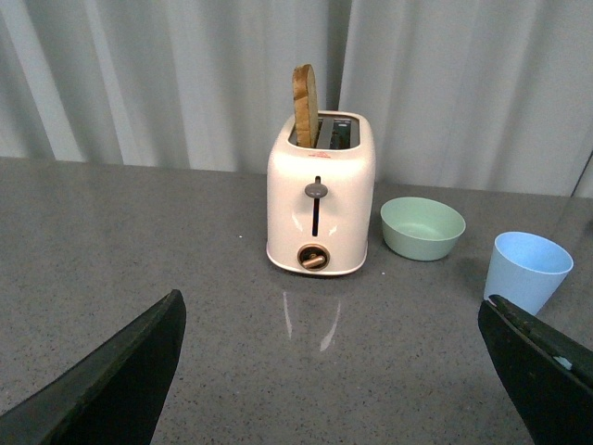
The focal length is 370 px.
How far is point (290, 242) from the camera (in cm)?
45.0
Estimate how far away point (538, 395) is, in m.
0.08
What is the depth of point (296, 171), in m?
0.41
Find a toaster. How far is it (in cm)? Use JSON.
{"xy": [320, 185], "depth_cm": 39.2}
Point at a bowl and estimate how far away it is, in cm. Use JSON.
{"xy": [422, 227], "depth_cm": 58.8}
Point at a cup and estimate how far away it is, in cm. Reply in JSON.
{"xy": [544, 261], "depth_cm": 42.8}
